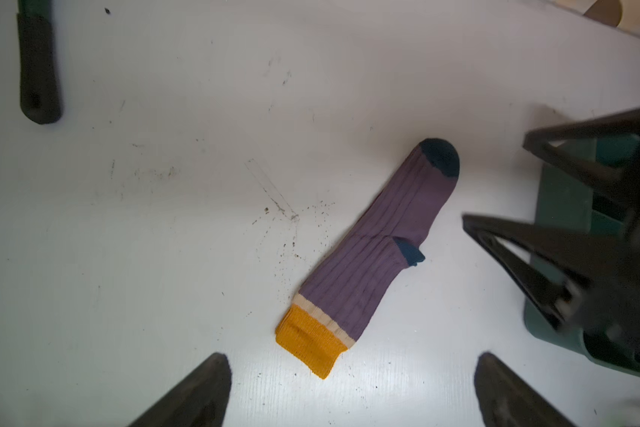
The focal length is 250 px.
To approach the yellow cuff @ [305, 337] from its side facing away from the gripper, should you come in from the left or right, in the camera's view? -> Left
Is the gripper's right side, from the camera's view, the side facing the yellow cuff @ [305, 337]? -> No
